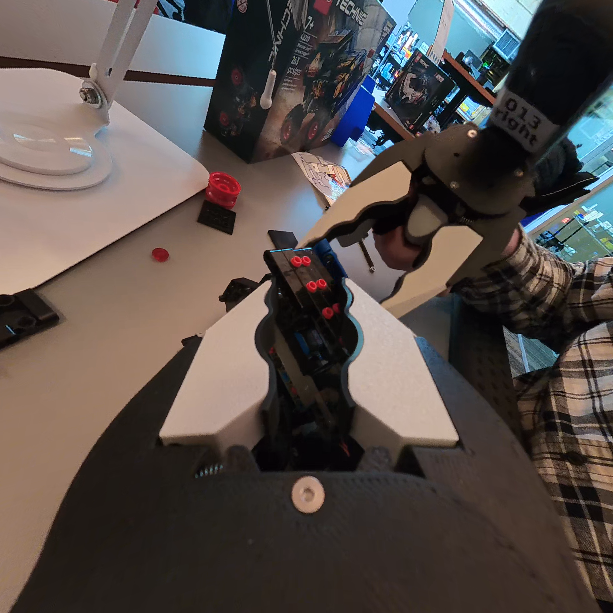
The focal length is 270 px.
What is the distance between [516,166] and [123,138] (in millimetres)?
322

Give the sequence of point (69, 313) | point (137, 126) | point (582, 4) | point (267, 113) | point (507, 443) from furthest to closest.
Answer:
point (267, 113) → point (137, 126) → point (69, 313) → point (582, 4) → point (507, 443)

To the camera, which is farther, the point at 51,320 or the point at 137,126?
the point at 137,126

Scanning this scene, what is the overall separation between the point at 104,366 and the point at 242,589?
0.15 metres

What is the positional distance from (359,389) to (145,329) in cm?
15.3

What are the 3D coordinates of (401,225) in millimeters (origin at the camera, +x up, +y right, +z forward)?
(68, 81, 223)

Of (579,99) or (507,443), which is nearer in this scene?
(507,443)

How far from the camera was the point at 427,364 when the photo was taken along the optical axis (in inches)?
3.20

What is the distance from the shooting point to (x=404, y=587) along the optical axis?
3.8cm

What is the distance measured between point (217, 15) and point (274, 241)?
9.534 ft

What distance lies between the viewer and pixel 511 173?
0.17 m

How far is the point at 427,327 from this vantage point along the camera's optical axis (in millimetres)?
345

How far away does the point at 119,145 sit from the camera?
9.54 inches

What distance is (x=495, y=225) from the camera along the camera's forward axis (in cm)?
17.0

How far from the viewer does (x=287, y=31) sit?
0.25m

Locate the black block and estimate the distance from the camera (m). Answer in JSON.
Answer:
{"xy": [296, 267], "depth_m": 0.141}

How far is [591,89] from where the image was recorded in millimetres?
115

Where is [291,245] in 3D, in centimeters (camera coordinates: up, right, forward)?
(6.6, -1.5, 29.2)
